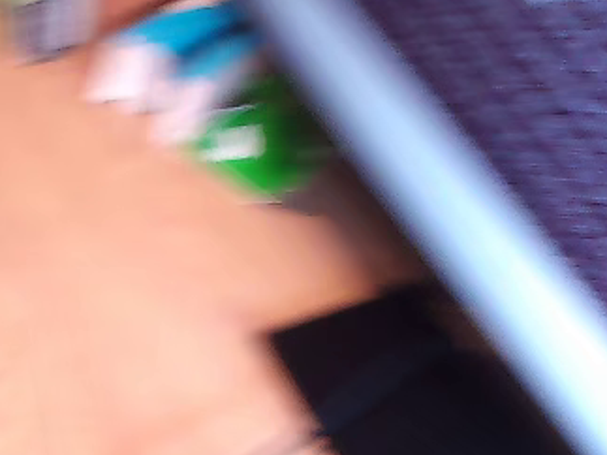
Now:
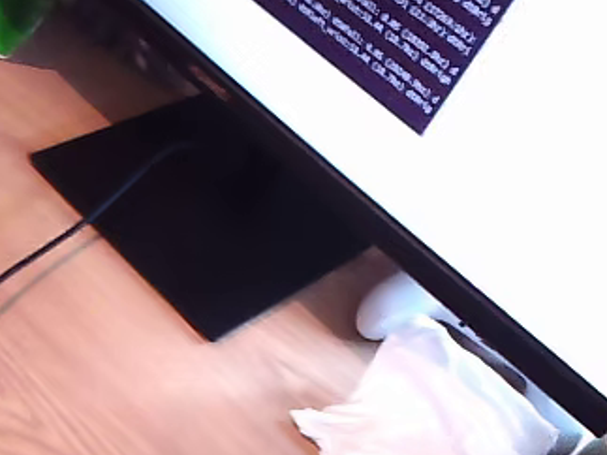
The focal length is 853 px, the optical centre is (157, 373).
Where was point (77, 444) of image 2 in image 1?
out of view
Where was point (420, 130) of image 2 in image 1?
out of view
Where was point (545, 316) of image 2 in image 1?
out of view
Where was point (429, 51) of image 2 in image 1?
out of view
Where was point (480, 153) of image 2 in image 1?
out of view
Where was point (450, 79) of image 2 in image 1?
out of view
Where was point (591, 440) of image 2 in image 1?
out of view
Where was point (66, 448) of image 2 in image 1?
out of view
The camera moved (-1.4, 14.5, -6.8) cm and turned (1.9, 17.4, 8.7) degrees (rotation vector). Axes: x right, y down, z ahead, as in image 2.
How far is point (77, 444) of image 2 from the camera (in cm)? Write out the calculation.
Same point in image 1: out of view, so can't triangulate
Estimated depth ≈ 45.5 cm
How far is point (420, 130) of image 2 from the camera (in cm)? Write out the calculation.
Same point in image 1: out of view, so can't triangulate
Estimated depth ≈ 42.0 cm
